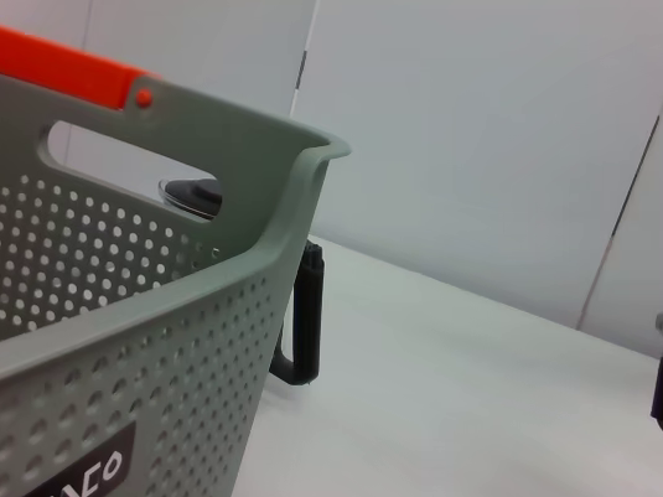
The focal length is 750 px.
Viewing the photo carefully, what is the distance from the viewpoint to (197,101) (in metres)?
0.37

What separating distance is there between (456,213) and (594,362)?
21.9cm

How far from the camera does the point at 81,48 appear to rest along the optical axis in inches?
21.00

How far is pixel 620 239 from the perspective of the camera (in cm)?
78.8

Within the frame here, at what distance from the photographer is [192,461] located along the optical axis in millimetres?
279

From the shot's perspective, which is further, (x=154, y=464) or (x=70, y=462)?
(x=154, y=464)

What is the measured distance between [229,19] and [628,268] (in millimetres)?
472

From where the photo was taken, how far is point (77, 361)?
18.7cm

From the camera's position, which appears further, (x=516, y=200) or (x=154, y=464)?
(x=516, y=200)

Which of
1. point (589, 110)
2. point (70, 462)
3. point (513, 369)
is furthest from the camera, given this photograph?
point (589, 110)

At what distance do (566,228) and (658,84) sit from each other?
0.17m

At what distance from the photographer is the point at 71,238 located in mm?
404

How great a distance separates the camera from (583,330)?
818 millimetres

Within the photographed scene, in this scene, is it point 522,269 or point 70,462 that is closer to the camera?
point 70,462

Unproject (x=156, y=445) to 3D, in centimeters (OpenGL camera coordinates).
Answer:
(-5.7, -6.4, -24.6)

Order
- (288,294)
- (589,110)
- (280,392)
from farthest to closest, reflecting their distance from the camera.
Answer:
(589,110), (280,392), (288,294)

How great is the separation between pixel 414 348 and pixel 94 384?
17.98 inches

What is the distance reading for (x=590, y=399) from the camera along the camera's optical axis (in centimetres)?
62.5

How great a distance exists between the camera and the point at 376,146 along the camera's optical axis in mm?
848

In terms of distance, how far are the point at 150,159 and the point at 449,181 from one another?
0.34 metres

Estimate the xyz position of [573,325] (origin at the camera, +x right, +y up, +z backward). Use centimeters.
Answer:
(26.2, -8.3, -82.0)

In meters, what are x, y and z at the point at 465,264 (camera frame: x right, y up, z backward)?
(0.150, -0.018, -0.846)

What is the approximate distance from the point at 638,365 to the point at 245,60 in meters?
0.48
